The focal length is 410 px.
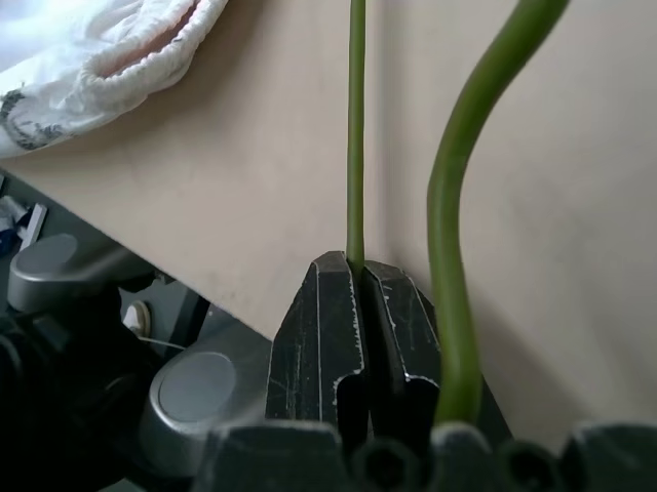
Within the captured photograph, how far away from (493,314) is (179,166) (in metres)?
0.120

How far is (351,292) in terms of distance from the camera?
0.237 ft

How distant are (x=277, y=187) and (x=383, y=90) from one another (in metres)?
0.046

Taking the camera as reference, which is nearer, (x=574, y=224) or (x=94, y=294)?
(x=574, y=224)

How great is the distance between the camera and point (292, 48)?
0.140 m

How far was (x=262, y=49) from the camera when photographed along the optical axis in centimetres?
14.5

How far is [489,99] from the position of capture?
0.057 meters

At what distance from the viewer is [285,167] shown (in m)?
0.134

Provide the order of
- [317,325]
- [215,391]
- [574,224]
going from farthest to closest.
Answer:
1. [215,391]
2. [574,224]
3. [317,325]

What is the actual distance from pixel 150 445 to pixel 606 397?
318 millimetres

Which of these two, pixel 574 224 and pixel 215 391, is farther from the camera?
pixel 215 391

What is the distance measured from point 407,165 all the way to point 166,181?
9.2 cm

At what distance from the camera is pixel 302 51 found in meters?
0.138

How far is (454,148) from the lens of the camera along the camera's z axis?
0.059 m

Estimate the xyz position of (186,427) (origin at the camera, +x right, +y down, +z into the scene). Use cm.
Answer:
(-10.2, 13.6, 29.9)

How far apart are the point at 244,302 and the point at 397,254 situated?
0.177 feet

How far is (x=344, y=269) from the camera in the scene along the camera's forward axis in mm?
79

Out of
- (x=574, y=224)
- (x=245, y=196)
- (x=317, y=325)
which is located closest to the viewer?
(x=317, y=325)

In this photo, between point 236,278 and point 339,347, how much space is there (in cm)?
8.3

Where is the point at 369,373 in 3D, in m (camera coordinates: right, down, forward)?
(0.007, 0.019, 0.060)

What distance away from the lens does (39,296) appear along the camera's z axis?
15.12 inches

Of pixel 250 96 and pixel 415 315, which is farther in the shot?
pixel 250 96

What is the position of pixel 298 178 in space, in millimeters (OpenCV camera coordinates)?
(-8, -21, 132)
